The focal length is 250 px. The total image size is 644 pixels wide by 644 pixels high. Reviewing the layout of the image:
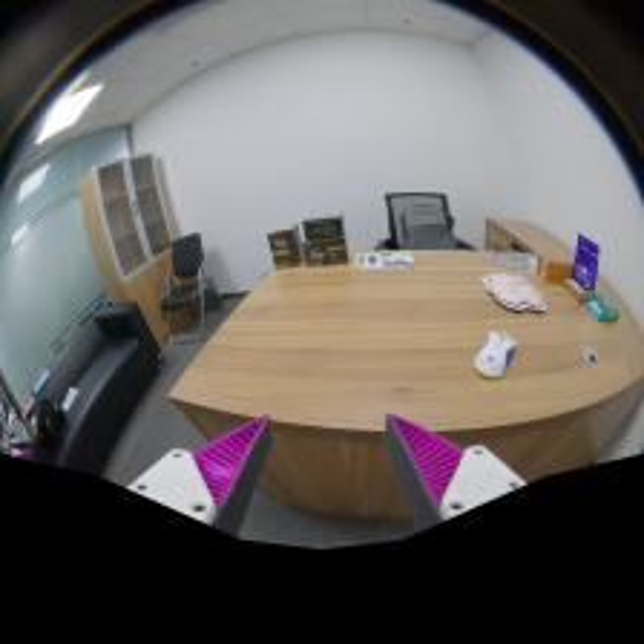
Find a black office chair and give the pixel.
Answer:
(421,219)

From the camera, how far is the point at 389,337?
0.496 metres

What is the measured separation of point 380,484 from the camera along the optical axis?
462mm

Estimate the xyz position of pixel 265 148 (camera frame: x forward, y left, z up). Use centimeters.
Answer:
(168.6, 46.9, 143.8)

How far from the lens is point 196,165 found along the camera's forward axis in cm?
182.9

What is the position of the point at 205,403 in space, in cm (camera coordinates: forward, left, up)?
(41.4, 21.7, -15.4)

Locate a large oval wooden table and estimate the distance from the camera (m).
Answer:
(346, 340), 0.510 m

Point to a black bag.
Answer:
(44,421)

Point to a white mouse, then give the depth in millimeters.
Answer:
[495,352], 358 millimeters

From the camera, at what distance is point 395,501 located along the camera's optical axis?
542 mm

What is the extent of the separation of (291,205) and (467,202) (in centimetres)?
146.5

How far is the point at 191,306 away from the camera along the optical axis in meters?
2.438

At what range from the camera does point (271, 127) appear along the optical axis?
1572 millimetres

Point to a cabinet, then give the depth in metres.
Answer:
(127, 208), 1.520 metres

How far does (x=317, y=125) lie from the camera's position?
1.513 meters

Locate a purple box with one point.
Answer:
[585,263]

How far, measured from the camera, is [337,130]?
1520 mm

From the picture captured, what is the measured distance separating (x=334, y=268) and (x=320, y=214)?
1321 mm

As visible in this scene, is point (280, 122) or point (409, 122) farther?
point (280, 122)

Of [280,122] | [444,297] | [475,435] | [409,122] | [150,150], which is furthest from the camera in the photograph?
[150,150]

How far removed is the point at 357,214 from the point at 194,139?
1.761 meters

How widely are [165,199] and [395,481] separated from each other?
283.8 centimetres

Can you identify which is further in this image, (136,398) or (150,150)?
(150,150)
